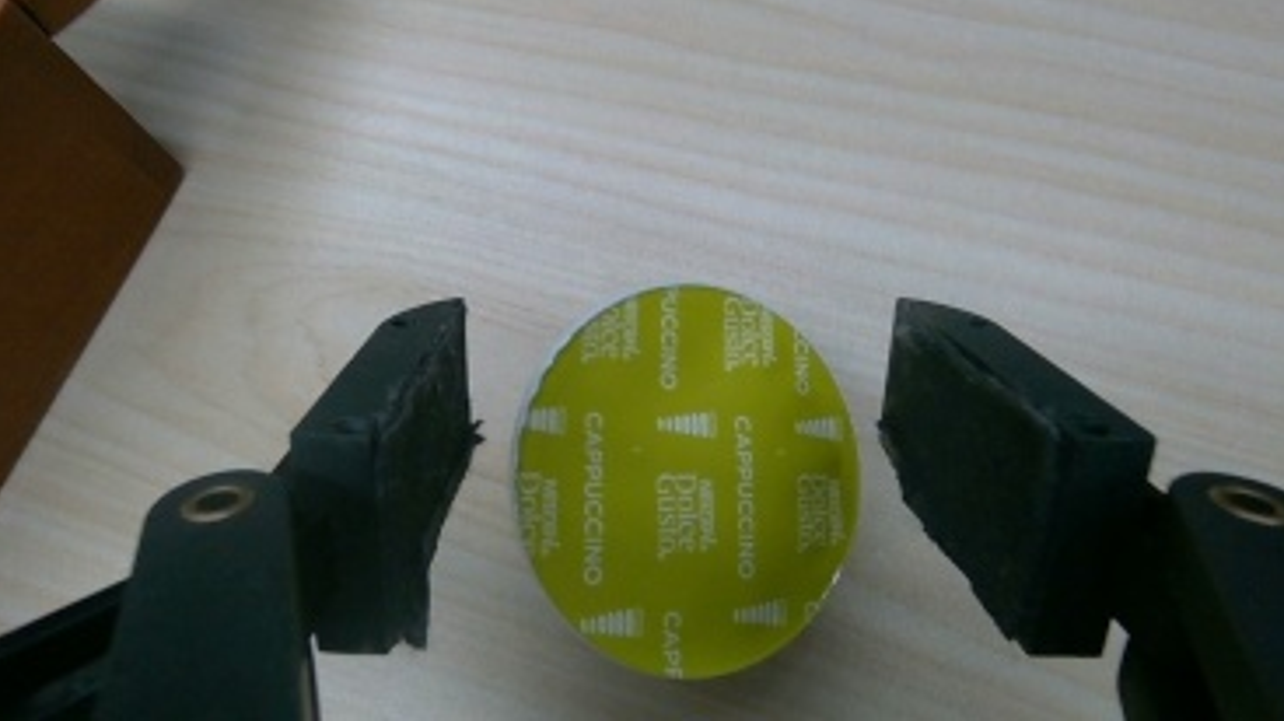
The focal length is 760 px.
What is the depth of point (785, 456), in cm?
8.3
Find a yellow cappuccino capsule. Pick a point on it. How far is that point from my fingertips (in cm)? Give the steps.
Where the fingertips would meet: at (671, 345), depth: about 11.2 cm
Yellow cappuccino capsule: at (687, 449), depth: about 8.3 cm
Forward = object depth - fingertip depth = 8.3 - 11.2 = -2.9 cm
Right of the fingertips: about 0.0 cm
Down from the fingertips: about 1.0 cm
Distance = sqrt(forward^2 + right^2 + down^2) = sqrt((-2.9)^2 + 0.0^2 + 1.0^2) = 3.1 cm
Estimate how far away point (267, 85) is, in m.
0.176
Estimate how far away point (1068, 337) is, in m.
0.144
